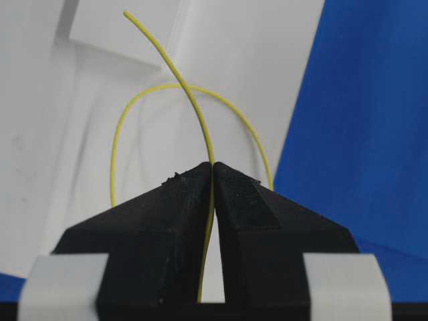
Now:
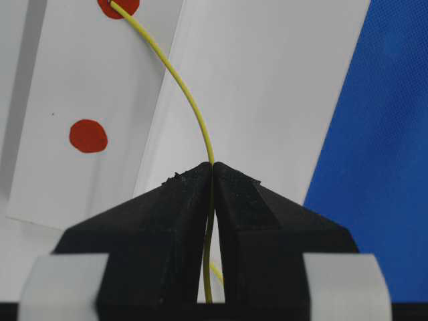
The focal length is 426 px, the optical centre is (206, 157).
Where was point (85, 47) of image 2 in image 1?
out of view
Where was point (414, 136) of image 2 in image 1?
[389, 14]
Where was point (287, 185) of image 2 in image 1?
[291, 47]
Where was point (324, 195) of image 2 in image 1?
[321, 60]
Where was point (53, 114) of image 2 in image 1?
out of view
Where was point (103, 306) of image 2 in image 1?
on the gripper
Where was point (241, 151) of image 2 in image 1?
[254, 15]
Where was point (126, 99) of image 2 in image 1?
out of view
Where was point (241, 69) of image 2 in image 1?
out of view
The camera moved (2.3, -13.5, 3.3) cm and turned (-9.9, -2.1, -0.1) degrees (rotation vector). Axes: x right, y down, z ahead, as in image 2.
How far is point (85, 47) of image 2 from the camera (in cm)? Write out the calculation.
In image 1: out of view, so can't triangulate
Depth ≈ 18.3 cm
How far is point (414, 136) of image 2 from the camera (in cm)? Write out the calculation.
In image 1: (389, 14)
Lens distortion: small
Without the rotation = (389, 14) rotated by (9.9, 2.1, 0.1) degrees = (424, -77)
Shift in y = -77 - 136 = -213 px
Pixels from centre = -77 - 157 = -234 px
Depth = (focal length * move down - pixels from centre * move ahead) / shift = (426 * (-13.5) - (-234) * 3.3) / (-213) = (-5751 - (-772.2)) / (-213) = -4978.8 / (-213) = 23.4 cm
